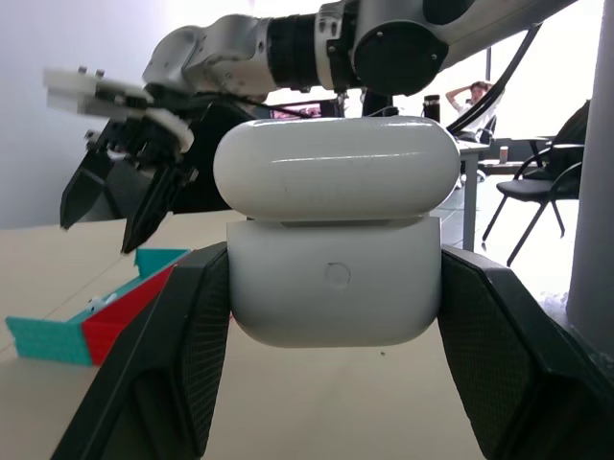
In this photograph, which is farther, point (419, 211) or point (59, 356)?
point (59, 356)

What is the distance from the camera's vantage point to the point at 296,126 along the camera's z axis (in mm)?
83

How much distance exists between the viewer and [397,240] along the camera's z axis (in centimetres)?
8.2

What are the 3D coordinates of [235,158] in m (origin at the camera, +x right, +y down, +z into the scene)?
(-0.015, -0.015, 0.081)

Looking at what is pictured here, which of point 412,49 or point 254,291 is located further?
point 412,49

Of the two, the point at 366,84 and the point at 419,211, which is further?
the point at 366,84

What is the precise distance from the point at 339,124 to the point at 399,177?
1.7 cm

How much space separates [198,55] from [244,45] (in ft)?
0.136

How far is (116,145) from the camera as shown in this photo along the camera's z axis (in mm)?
308

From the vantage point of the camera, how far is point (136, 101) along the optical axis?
0.982ft

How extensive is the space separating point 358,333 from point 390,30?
0.848 ft

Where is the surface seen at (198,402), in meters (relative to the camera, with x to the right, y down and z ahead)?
(-0.019, 0.030, 0.067)

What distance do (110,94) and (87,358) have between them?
222mm

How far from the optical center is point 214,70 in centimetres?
32.3

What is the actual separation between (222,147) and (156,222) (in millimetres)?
255

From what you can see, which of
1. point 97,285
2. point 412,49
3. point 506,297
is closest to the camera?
point 506,297

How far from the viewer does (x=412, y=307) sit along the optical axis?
0.273 feet

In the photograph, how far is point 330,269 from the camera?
0.083 metres

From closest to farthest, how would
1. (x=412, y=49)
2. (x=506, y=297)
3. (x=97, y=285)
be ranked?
(x=506, y=297) < (x=412, y=49) < (x=97, y=285)

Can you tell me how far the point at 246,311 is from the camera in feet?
0.288

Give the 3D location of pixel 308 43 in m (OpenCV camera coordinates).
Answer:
(0.002, -0.152, 0.306)

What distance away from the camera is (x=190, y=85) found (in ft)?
1.089
